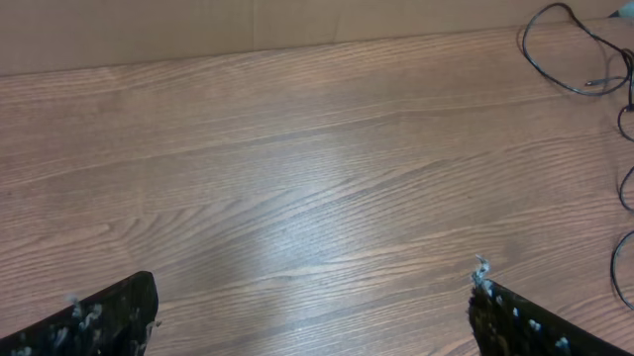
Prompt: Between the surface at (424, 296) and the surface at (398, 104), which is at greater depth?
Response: the surface at (398, 104)

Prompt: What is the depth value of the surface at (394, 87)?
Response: 59.2 cm

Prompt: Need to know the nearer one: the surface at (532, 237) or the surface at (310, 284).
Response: the surface at (310, 284)

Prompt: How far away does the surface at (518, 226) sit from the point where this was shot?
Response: 55.7 cm

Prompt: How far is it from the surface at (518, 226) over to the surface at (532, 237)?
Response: 3.0 cm

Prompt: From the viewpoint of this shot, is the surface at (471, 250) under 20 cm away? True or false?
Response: false

